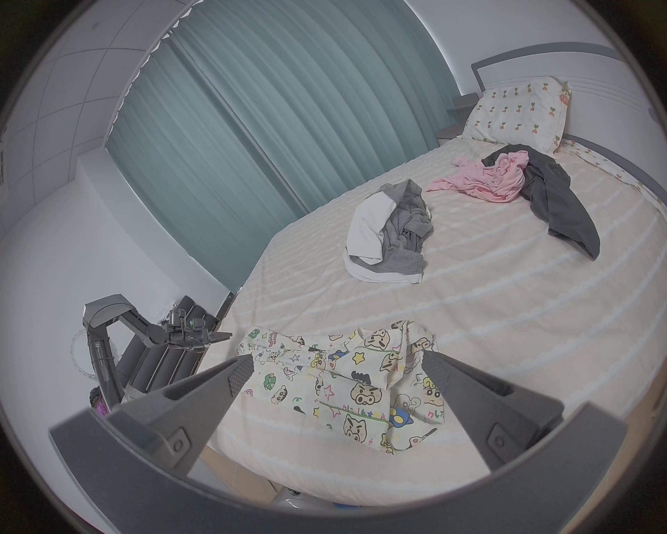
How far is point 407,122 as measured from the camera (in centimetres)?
111.7

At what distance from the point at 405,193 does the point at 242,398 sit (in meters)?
0.744

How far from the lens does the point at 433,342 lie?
0.911 ft

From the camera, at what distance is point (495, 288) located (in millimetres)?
264

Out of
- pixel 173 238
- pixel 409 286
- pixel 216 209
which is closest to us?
pixel 409 286

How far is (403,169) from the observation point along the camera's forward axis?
99.5cm

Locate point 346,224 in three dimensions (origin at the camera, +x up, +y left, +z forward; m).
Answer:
(0.208, -0.068, 0.853)

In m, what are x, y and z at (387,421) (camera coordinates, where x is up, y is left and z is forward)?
(-0.209, -0.075, 0.192)

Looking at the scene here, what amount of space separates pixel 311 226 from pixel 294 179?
0.622 m

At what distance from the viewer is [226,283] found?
227.9 cm

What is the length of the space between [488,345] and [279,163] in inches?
66.27

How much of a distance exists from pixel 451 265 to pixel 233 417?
0.687m

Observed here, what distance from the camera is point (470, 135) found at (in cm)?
74.4

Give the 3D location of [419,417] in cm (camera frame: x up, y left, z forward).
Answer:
(-22.3, -13.0, 20.4)

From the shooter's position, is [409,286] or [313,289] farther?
[313,289]

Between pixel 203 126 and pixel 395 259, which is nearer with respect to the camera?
pixel 395 259

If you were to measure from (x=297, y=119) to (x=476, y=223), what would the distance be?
1437 mm

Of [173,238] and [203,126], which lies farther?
[173,238]

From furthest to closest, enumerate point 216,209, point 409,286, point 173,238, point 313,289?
point 173,238 → point 216,209 → point 313,289 → point 409,286

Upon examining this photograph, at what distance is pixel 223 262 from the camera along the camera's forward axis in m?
2.058

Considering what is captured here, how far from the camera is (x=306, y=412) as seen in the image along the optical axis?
0.291 metres

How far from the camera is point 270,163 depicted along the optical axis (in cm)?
136.3

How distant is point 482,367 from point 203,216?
7.656ft
